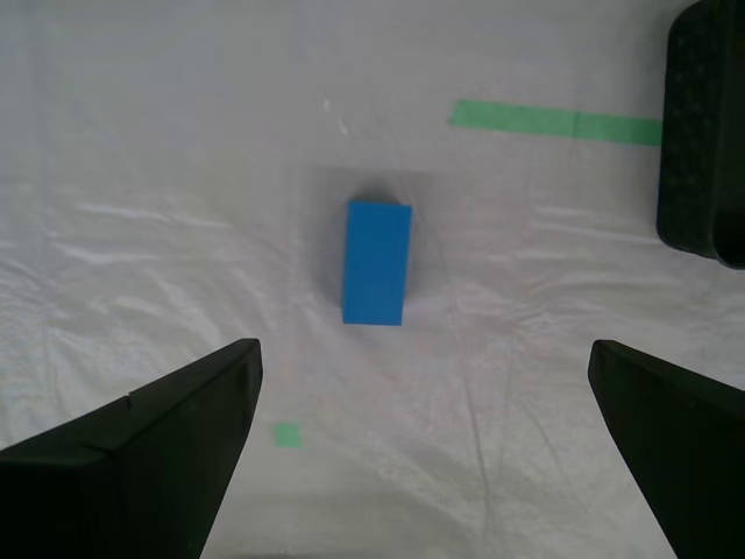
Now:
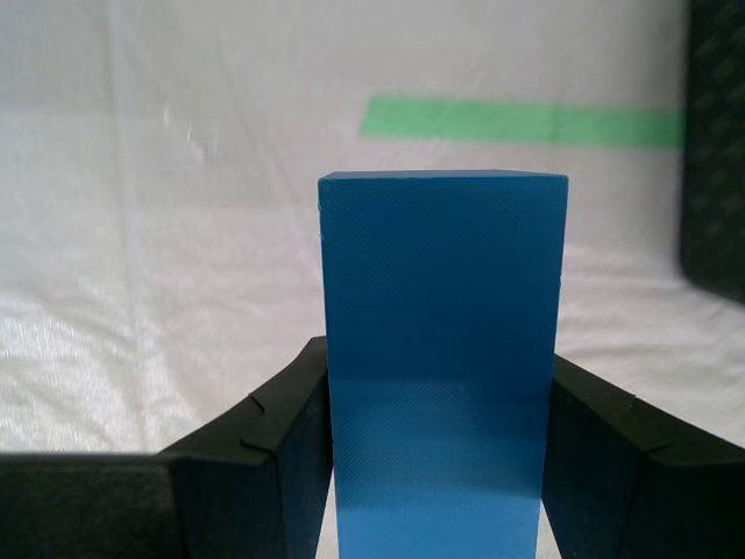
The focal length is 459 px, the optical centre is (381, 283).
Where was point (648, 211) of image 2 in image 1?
[637, 187]
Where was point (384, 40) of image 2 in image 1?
[468, 64]
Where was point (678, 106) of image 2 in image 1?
[659, 117]
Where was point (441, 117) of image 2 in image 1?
[502, 116]
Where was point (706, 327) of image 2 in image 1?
[675, 272]
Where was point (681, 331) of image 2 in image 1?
[657, 273]
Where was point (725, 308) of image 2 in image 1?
[689, 259]
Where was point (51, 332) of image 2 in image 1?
[235, 245]
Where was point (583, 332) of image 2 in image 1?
[589, 269]
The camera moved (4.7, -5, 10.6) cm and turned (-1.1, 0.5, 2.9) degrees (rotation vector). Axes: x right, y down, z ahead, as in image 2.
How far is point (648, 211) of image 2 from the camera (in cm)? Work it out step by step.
Match in image 1: (637, 187)
Lens distortion: small
Without the rotation = (637, 187) rotated by (1.1, -0.5, -2.9) degrees = (628, 165)
Parallax in y = 165 − 211 = -46 px
Pixels from centre = 165 − 283 = -118 px
Depth = (focal length × move down − pixels from centre × move ahead) ÷ parallax = (459 × (-5) − (-118) × 10.6) ÷ (-46) = (-2295 − (-1250.8)) ÷ (-46) = -1044.2 ÷ (-46) = 22.7 cm
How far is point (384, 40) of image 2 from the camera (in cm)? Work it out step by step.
Match in image 1: (468, 64)
Lens distortion: small
Without the rotation = (468, 64) rotated by (1.1, -0.5, -2.9) degrees = (453, 49)
Parallax in x = 453 − 384 = 69 px
Pixels from centre = 453 − 381 = 72 px
Depth = (focal length × move right − pixels from centre × move ahead) ÷ parallax = (459 × 4.7 − 72 × 10.6) ÷ 69 = (2157.3 − 763.2) ÷ 69 = 1394.1 ÷ 69 = 20.2 cm
